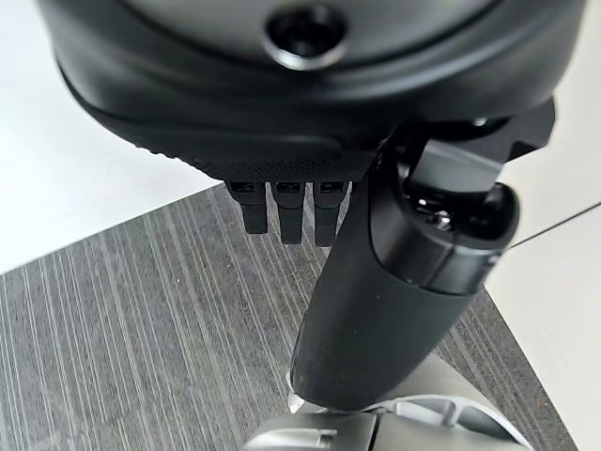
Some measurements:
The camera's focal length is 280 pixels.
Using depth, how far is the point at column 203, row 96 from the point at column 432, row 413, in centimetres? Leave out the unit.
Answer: 13.5
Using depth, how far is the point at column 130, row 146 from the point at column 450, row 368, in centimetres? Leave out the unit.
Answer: 54.4
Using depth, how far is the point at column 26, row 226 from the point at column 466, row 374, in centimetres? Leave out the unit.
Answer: 88.1
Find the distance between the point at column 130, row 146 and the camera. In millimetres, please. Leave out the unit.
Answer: 472
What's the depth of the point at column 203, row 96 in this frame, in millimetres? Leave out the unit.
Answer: 48
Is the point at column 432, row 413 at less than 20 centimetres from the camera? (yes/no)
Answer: yes
